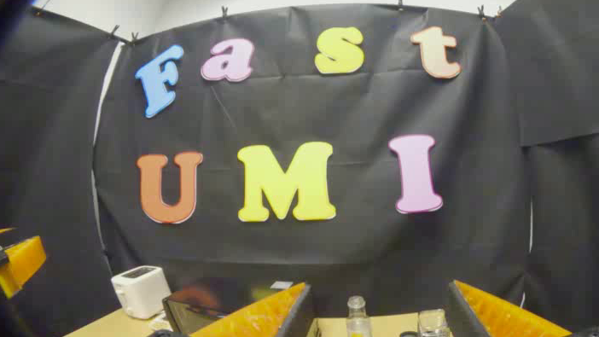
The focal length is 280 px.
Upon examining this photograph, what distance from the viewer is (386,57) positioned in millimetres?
1005

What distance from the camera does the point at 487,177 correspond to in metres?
0.832

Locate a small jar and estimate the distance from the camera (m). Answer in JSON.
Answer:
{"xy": [433, 330], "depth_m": 0.503}

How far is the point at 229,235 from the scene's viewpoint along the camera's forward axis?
96.5 centimetres

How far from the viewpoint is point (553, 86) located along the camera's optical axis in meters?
0.599

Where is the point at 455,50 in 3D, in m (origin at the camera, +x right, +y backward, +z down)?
(0.632, -0.950, -0.602)

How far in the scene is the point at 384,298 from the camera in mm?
856

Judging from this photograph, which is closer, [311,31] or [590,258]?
[590,258]

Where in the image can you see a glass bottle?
[358, 327]

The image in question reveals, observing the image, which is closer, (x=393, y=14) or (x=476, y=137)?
(x=476, y=137)

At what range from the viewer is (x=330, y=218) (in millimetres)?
937

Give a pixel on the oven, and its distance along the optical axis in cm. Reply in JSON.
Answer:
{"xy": [208, 305], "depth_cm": 56.4}

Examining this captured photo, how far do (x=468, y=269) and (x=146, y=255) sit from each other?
1256 millimetres

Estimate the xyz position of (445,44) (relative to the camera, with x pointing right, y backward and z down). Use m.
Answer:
(0.589, -0.956, -0.630)

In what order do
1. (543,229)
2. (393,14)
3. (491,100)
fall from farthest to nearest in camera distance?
(393,14), (491,100), (543,229)

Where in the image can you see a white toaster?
[138,290]

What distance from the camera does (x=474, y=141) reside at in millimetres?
873

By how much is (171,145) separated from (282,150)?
0.474 m

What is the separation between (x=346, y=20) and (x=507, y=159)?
0.963 metres

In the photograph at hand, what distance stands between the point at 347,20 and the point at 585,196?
1219 millimetres

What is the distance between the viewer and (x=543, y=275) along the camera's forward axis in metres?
0.597
